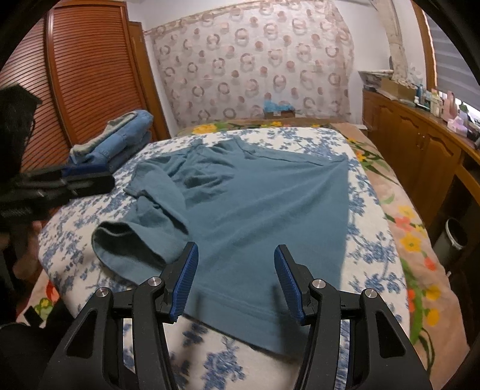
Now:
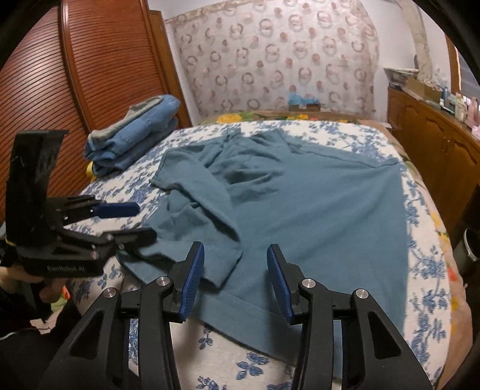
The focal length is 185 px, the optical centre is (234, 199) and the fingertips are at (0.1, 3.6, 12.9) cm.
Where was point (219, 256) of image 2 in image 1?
[172, 245]
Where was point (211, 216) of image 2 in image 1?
[169, 215]
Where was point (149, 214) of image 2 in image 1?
[122, 217]
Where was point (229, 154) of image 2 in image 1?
[190, 163]
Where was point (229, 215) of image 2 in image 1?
[183, 213]
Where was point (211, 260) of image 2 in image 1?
[167, 250]
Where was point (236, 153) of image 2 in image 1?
[196, 162]
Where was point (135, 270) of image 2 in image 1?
[110, 264]
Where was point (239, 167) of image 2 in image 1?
[195, 173]
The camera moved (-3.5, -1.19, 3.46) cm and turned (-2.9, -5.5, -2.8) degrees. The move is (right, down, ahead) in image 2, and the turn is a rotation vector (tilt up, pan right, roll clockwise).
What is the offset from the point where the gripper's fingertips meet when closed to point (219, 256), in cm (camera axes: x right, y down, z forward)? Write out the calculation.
Match in image 1: (172, 245)
Lens distortion: too large to triangulate
Estimated depth ≈ 14.4 cm
Right of the camera ≈ -1.2 cm
Down from the camera ≈ 4.7 cm
Offset = (right, down, depth) − fingertips = (-1.2, 4.7, 14.4) − (0.1, 3.6, 12.9) = (-1.3, 1.1, 1.5) cm
Between the fingers? maybe
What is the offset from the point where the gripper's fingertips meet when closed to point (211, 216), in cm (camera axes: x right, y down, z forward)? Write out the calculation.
Match in image 1: (169, 215)
Lens distortion: too large to triangulate
Estimated depth ≈ 18.1 cm
Right of the camera = (x − centre x) × depth / focal length = (211 − 234) × 18.1 / 185 = -2.3 cm
Down from the camera = (y − centre y) × depth / focal length = (216 − 199) × 18.1 / 185 = 1.7 cm
Offset = (right, down, depth) − fingertips = (-2.3, 1.7, 18.1) − (0.1, 3.6, 12.9) = (-2.4, -1.9, 5.2) cm
Between the fingers? no
